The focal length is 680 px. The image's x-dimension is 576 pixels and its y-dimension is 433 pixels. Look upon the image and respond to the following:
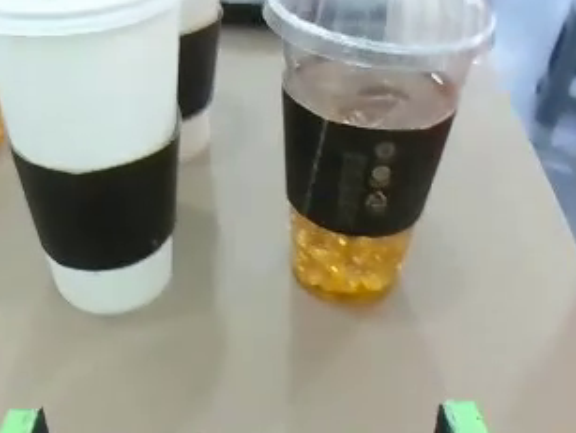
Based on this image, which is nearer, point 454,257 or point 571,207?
point 454,257

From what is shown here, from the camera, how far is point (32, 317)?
1.033 feet

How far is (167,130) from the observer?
27.8 centimetres

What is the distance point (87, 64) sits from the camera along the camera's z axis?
0.227 m

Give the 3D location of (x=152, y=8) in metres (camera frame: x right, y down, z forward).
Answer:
(-0.046, -0.072, 0.225)

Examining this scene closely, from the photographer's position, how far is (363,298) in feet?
1.109

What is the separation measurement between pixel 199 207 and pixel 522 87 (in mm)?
2344

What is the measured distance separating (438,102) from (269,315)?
0.134 m

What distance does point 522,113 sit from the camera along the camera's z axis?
230.2cm

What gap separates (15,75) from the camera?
22.9 cm

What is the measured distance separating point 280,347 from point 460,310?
0.315ft

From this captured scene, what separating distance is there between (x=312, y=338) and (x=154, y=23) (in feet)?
0.534

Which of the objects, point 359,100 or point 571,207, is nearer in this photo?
point 359,100

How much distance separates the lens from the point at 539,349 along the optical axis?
0.318 m

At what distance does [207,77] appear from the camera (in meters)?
0.399

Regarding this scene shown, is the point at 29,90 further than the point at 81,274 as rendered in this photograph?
No

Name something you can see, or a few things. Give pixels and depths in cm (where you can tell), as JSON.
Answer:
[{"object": "white cup", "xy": [85, 109], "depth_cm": 24.0}, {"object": "clear cup", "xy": [374, 102]}]

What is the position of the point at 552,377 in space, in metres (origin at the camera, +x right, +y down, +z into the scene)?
(0.128, 0.077, 0.304)
